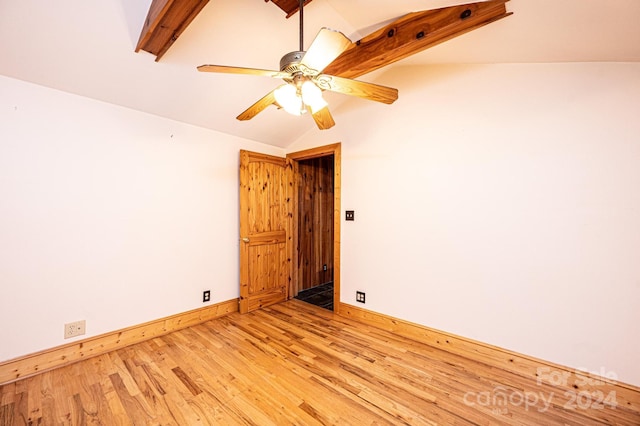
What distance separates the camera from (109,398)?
1673 mm

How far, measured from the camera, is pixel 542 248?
1899mm

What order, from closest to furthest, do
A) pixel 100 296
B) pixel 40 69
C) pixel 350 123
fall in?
1. pixel 40 69
2. pixel 100 296
3. pixel 350 123

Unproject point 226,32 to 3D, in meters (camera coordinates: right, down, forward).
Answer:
(-0.70, -1.36, 1.84)

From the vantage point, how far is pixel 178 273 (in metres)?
2.65

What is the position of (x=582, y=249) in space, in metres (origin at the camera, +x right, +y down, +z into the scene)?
(1.89, 0.26, 1.76)

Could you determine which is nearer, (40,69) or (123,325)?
(40,69)

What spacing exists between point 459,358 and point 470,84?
243cm

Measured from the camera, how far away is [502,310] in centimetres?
205

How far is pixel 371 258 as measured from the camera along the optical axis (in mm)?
2816

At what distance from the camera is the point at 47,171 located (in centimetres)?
192

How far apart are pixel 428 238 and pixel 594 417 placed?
1.51m

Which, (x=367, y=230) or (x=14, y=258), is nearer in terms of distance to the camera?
(x=14, y=258)

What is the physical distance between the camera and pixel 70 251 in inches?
79.5

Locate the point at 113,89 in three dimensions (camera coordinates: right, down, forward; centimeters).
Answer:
(-174, -104, 207)

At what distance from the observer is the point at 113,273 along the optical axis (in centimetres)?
223

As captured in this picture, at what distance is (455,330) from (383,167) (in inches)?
68.6

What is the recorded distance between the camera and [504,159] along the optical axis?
6.70 feet

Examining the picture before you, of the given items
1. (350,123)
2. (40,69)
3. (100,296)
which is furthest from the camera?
(350,123)

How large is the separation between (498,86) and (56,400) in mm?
4024

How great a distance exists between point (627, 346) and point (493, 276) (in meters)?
0.81

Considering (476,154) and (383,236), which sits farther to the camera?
(383,236)

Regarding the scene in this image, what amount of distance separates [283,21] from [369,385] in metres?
2.80
